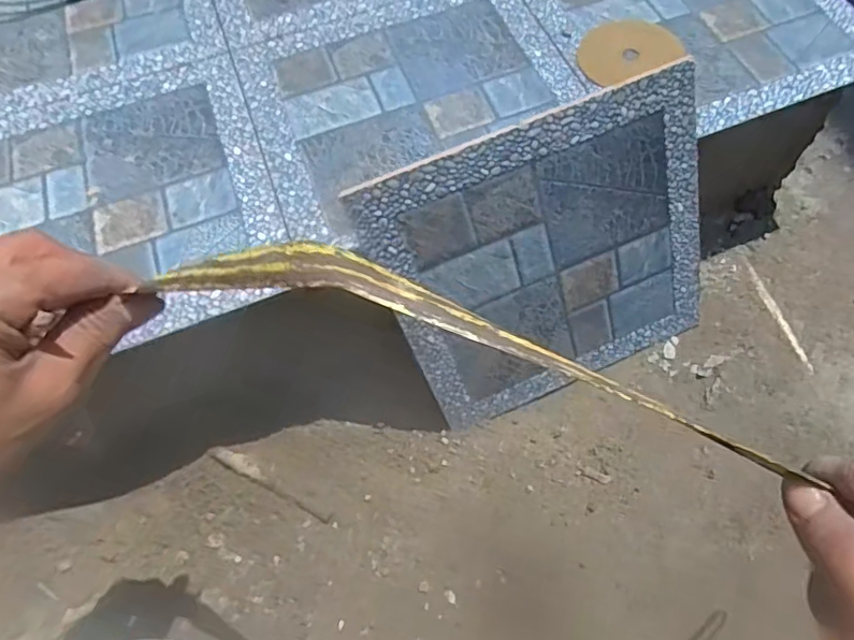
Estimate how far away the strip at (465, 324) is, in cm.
23.5
